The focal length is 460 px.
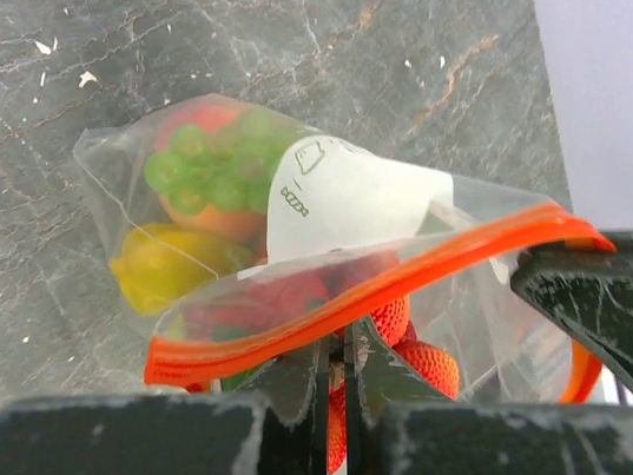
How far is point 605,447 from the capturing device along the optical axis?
30 mm

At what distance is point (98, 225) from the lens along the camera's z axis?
284 mm

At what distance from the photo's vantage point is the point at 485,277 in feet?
1.559

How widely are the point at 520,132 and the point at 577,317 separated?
45.5 cm

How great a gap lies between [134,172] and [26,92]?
69mm

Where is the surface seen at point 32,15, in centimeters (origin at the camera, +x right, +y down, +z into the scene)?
(-15.8, -12.4, 26.8)

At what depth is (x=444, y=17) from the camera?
447 mm

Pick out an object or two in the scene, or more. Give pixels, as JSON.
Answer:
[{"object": "zipper", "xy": [375, 290]}, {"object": "yellow lemon", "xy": [157, 269]}]

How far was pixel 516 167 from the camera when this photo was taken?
1.668 feet

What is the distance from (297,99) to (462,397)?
0.330 m

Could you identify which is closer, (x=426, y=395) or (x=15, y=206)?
(x=426, y=395)

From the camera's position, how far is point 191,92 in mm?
315

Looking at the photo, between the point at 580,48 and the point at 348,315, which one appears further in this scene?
the point at 580,48

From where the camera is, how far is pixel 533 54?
527mm

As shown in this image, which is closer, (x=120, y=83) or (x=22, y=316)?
(x=22, y=316)

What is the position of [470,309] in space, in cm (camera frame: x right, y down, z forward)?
(16.0, 7.4, 46.5)

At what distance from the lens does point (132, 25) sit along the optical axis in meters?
0.296

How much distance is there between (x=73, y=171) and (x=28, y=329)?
9.3 cm
